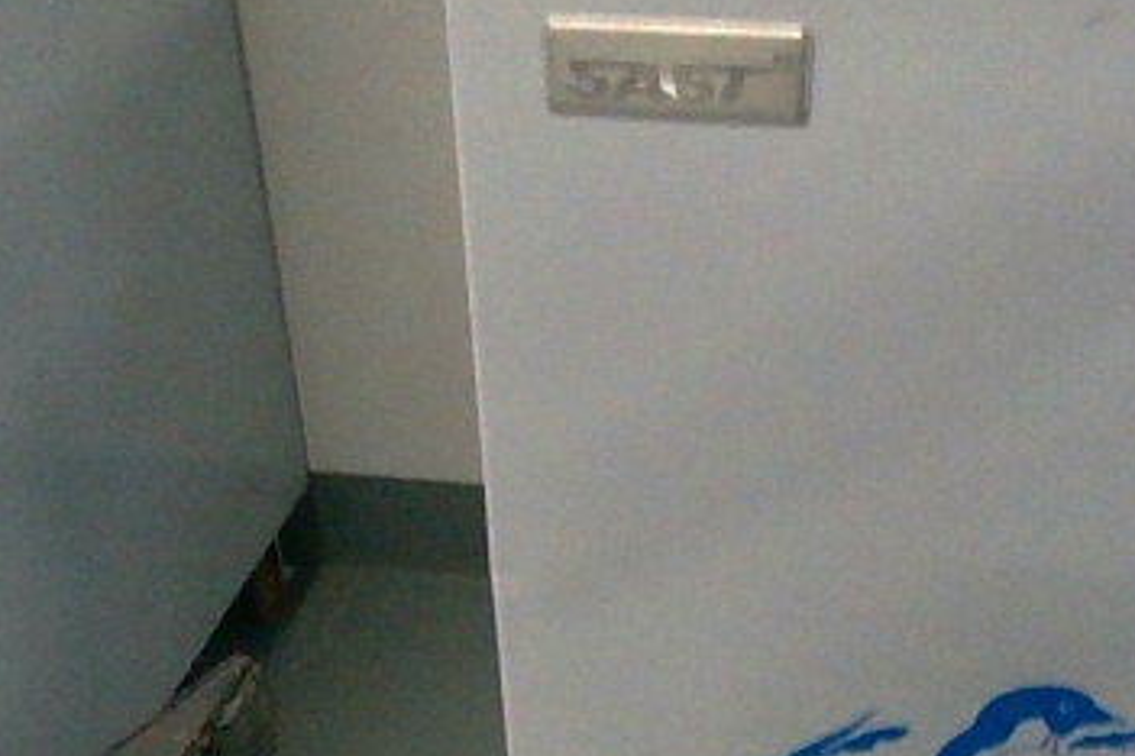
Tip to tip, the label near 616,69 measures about 7 cm.
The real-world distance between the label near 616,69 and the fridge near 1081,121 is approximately 12 cm.
